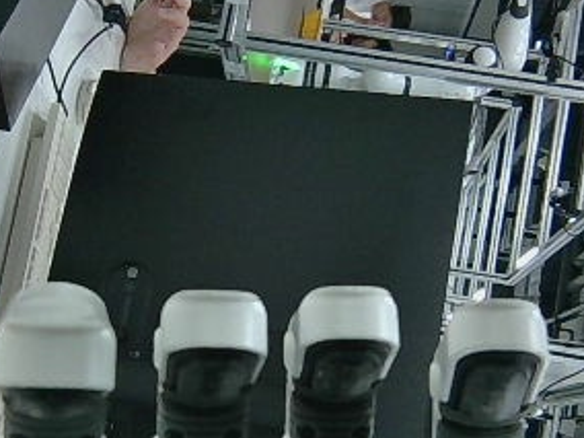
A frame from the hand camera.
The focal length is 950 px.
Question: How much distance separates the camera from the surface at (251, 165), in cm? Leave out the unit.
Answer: 75.4

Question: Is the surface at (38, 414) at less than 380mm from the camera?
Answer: yes

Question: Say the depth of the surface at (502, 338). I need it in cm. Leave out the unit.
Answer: 19.0

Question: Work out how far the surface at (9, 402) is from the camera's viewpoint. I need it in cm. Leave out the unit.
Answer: 17.8

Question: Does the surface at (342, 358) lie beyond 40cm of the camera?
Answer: no

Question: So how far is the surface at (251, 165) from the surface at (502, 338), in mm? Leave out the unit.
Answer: 572

